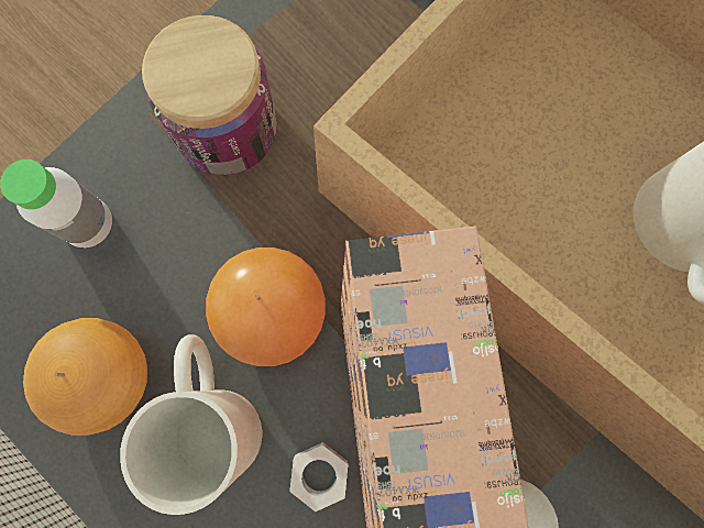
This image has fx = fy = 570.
Query: Depth estimate for the bottle near (56, 202), please.
Result: 37.3 centimetres
Query: Give an estimate of the distance between the bottle near (56, 202) and the nut near (312, 495).
Result: 26.5 centimetres
Query: Need depth of the spot at pixel (503, 408) from the camera.
Result: 22.9 centimetres
